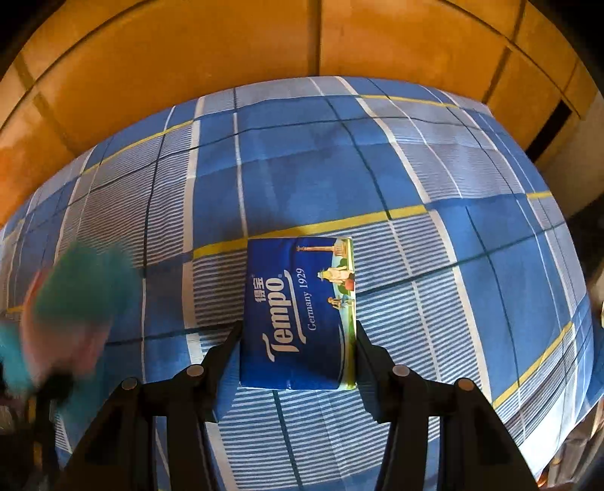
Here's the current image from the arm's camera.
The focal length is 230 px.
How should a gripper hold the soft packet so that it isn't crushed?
Gently, by its sides

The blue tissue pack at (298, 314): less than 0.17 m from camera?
Yes

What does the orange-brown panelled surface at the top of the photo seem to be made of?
It seems to be made of varnished wood.

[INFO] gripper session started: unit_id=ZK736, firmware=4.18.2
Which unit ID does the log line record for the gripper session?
The log line records the unit ID as ZK736.

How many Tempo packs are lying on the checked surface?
Just one

